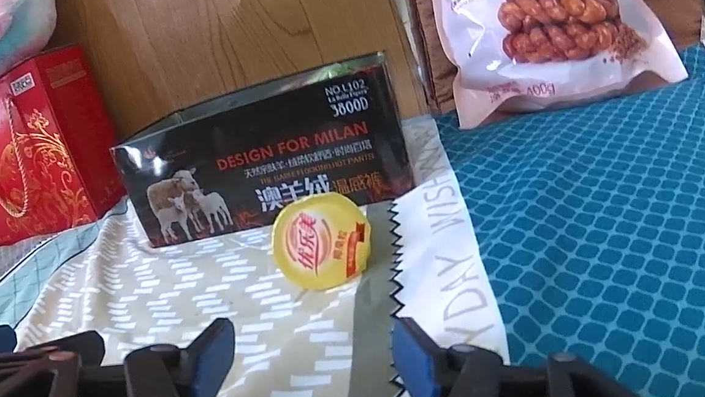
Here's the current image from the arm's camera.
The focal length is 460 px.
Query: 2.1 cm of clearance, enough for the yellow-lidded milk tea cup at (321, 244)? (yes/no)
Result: No
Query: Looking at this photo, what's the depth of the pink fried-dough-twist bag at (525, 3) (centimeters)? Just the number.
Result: 30.6
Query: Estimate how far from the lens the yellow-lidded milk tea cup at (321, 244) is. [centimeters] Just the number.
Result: 22.1
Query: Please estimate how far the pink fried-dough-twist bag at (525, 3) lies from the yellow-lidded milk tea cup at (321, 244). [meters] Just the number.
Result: 0.261
